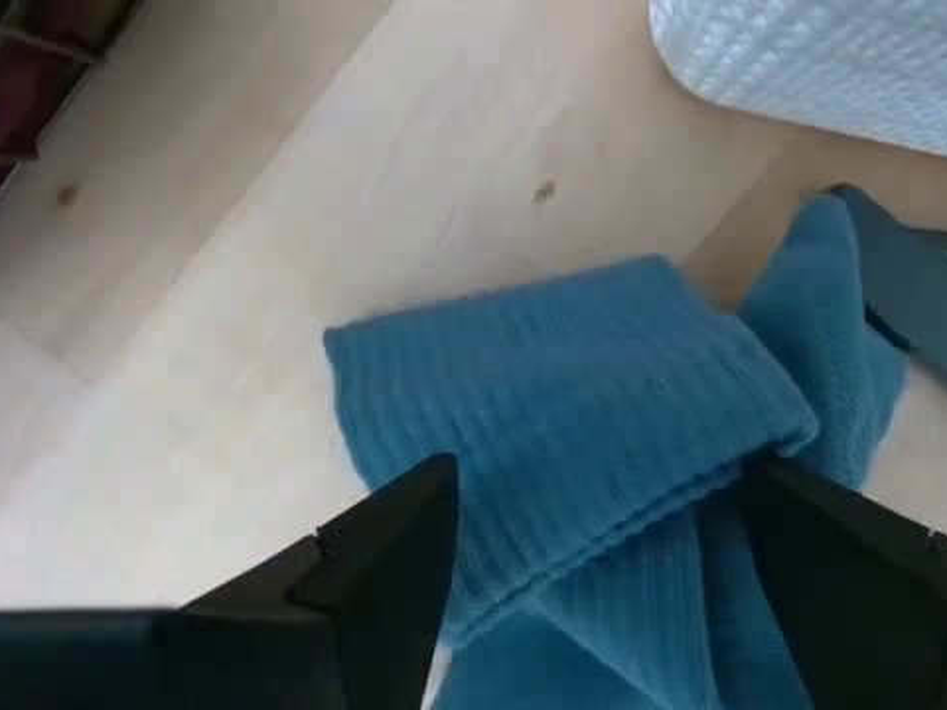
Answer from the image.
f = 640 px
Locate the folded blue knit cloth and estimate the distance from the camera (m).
(579, 426), 0.116 m
